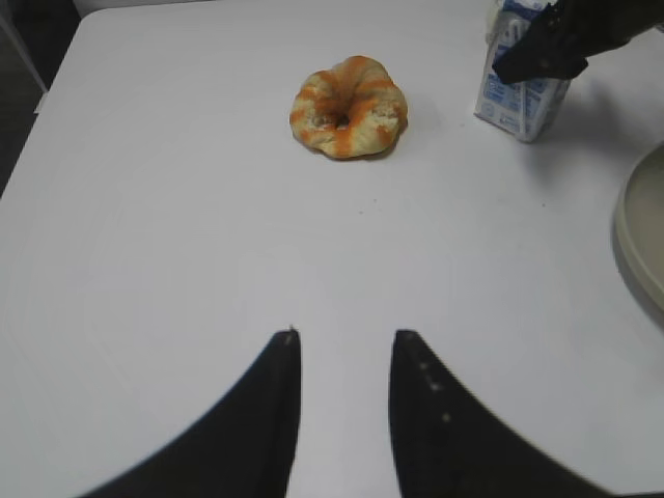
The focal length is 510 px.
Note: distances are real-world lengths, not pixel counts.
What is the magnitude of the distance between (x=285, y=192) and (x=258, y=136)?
2.88 inches

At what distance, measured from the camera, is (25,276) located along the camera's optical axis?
372 millimetres

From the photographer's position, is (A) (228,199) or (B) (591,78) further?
(B) (591,78)

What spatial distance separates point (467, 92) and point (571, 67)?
0.478 ft

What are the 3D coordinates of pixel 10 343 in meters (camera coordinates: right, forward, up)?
(-0.213, 0.341, -0.074)

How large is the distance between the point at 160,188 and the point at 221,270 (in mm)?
101

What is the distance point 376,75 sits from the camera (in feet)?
1.459

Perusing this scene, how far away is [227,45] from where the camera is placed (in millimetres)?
542

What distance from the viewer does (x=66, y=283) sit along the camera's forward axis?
0.368 meters

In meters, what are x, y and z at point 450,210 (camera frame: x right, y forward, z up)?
(0.093, 0.399, 0.017)

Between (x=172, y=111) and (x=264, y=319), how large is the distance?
0.789 feet

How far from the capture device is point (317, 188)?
0.417 meters

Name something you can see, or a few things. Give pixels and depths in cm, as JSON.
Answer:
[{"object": "milk", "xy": [519, 99], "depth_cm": 41.5}]

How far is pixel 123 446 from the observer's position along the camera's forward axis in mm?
301

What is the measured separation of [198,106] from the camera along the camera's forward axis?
483 mm

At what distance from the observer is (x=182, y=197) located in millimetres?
415

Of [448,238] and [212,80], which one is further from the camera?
[212,80]

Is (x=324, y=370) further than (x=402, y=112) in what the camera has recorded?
No
